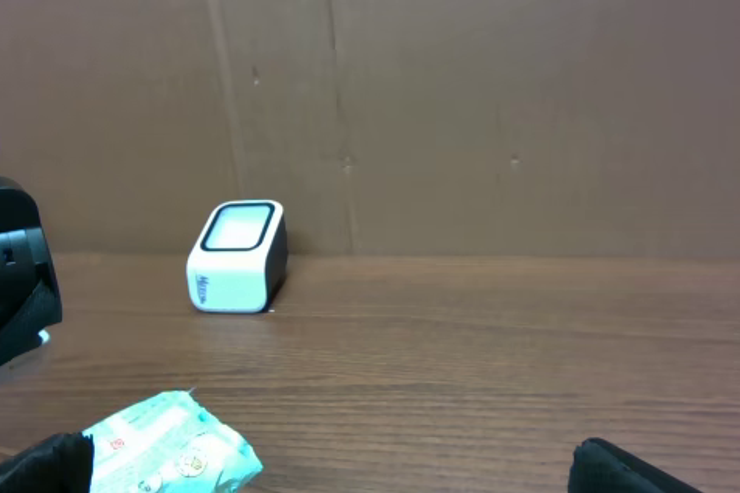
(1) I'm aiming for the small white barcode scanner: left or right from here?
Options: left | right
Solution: left
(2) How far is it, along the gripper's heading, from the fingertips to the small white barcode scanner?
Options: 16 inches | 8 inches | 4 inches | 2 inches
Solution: 16 inches
